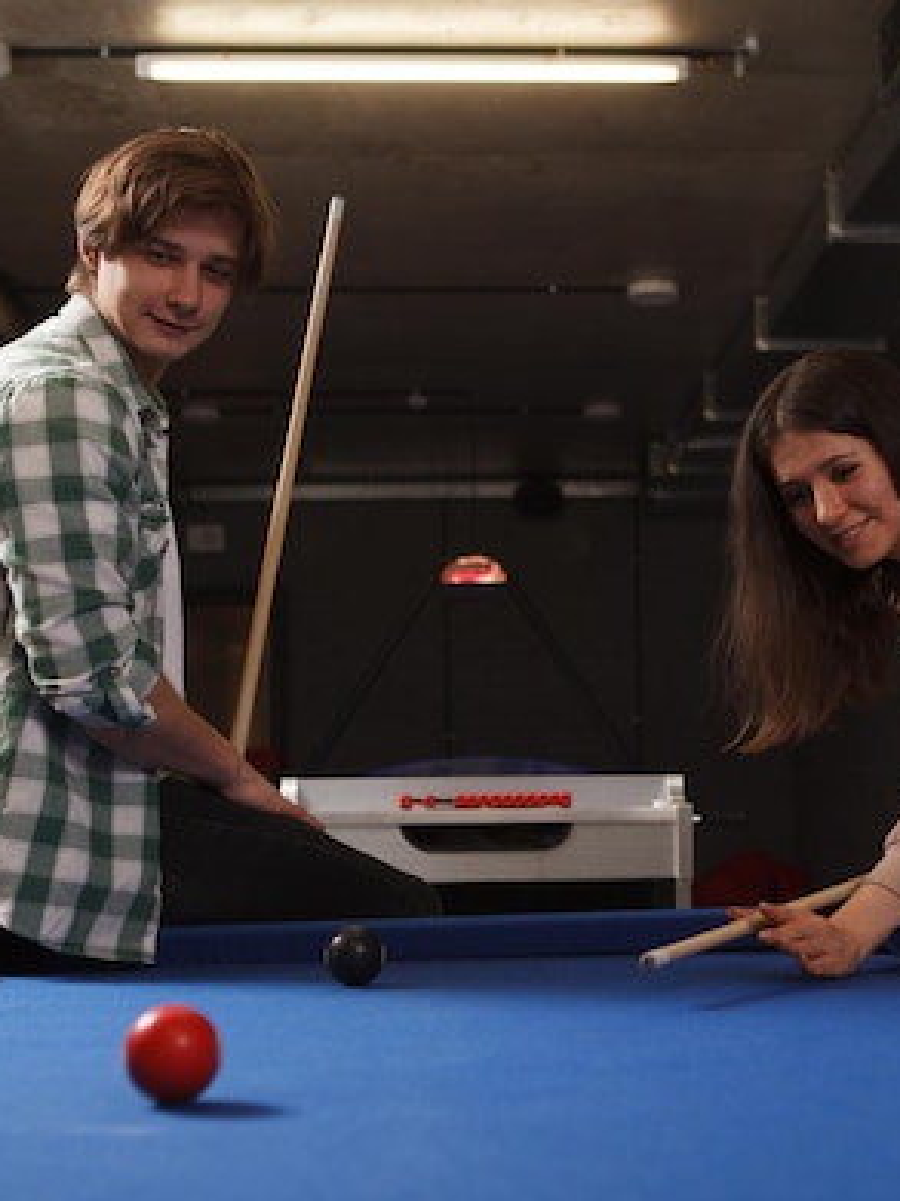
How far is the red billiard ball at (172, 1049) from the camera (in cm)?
124.2
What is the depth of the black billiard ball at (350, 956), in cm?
200.8
